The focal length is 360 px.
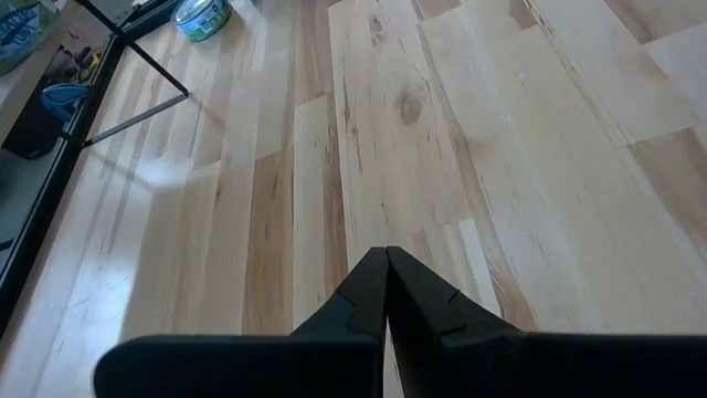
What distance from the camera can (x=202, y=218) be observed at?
0.331 metres

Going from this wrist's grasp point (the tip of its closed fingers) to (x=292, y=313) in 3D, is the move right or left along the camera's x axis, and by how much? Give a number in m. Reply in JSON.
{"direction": "left", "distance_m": 0.054}

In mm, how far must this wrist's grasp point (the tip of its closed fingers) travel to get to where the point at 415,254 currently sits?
122

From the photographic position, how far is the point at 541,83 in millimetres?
248

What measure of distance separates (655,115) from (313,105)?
257 mm

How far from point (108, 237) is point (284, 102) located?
0.238 meters

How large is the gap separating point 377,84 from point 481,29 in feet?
0.317

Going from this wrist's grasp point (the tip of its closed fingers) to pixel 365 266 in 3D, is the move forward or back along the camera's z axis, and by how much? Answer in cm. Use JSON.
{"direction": "back", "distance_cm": 2.1}

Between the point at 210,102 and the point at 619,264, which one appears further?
the point at 210,102

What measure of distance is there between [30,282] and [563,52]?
1.885 ft

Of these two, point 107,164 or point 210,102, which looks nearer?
point 210,102

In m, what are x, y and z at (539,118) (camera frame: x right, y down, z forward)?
(0.122, -0.055, 0.236)

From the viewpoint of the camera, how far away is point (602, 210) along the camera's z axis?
195 mm

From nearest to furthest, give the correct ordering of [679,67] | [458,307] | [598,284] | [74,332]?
1. [458,307]
2. [598,284]
3. [679,67]
4. [74,332]

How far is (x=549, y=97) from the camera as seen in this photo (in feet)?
0.789

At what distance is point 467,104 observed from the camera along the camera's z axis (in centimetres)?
26.6

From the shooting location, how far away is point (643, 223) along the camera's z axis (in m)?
0.183

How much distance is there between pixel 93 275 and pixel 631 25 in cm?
50.7

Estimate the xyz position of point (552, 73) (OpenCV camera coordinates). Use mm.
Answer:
(138, -90, 248)

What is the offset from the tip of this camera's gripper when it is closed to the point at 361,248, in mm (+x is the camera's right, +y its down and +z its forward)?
(-6, 13, 137)

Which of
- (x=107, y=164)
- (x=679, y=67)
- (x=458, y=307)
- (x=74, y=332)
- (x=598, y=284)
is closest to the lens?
(x=458, y=307)

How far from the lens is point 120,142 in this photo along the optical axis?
47.5cm

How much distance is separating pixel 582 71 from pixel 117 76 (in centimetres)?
66.3

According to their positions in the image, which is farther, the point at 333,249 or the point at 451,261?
the point at 333,249

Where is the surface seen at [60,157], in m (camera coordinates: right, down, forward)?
(-0.409, -0.061, 0.490)

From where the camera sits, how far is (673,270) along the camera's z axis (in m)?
0.170

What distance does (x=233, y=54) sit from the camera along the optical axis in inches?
18.00
